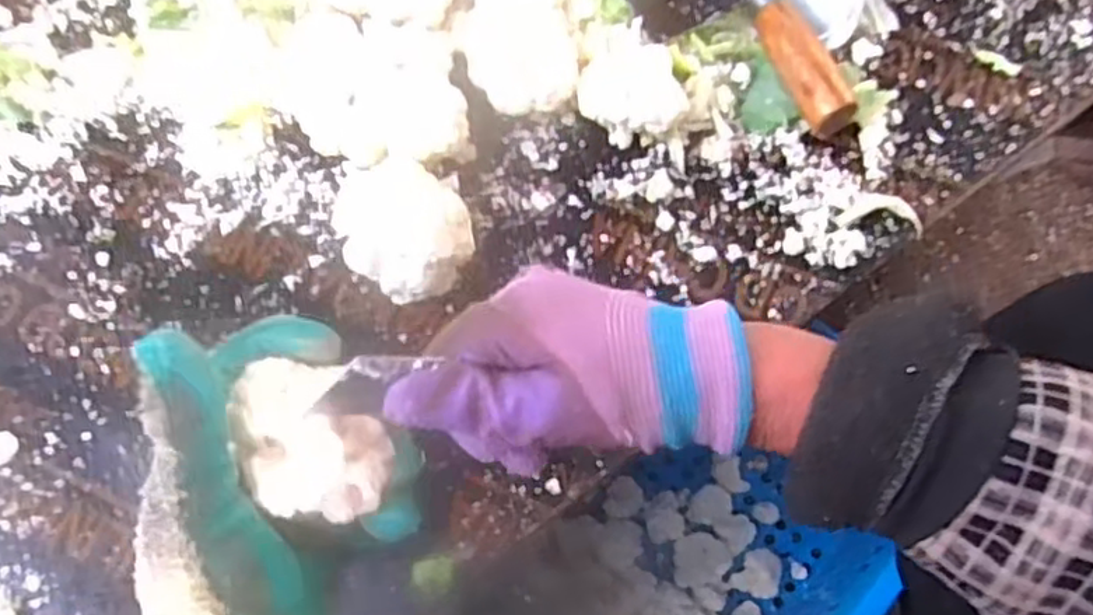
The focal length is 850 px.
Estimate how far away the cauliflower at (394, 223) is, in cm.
49.8
